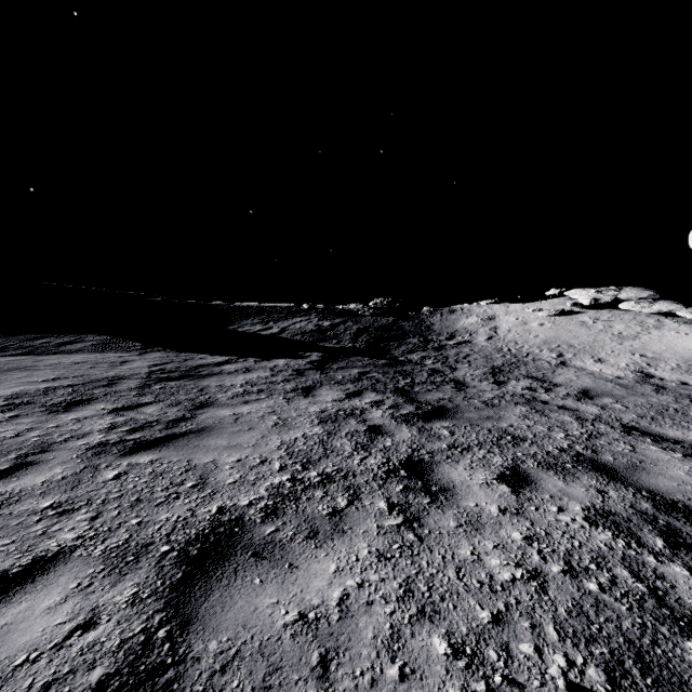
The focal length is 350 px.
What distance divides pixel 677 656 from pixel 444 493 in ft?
5.62

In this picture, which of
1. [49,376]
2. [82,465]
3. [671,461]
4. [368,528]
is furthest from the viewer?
[49,376]

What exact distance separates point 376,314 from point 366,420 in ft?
48.0

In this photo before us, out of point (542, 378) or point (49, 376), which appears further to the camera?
point (542, 378)

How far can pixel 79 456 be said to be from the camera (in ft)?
12.6

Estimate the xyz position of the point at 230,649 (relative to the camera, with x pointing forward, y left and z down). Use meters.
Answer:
(1.66, 0.55, 1.46)

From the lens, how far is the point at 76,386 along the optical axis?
7.02 m

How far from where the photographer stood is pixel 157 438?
4.47 meters

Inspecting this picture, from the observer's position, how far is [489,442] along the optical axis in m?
4.66

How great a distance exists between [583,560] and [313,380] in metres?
6.54

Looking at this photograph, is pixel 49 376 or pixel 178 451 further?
pixel 49 376

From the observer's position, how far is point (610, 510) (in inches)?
118

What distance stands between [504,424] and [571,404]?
7.79ft

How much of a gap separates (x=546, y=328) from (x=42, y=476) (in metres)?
15.9

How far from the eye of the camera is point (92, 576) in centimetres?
210

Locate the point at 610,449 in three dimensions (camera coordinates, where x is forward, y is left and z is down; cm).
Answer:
(453, -346, 135)

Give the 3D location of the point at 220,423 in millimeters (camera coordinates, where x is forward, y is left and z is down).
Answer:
(5148, 1874, 1150)

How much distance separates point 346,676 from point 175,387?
6786 mm

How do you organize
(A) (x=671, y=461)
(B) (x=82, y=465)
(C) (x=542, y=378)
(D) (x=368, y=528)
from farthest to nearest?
(C) (x=542, y=378)
(A) (x=671, y=461)
(B) (x=82, y=465)
(D) (x=368, y=528)

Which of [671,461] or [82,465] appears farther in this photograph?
[671,461]

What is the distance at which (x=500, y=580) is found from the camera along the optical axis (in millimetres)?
2160

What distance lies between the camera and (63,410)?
555 cm

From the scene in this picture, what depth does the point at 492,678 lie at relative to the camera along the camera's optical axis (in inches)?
61.3
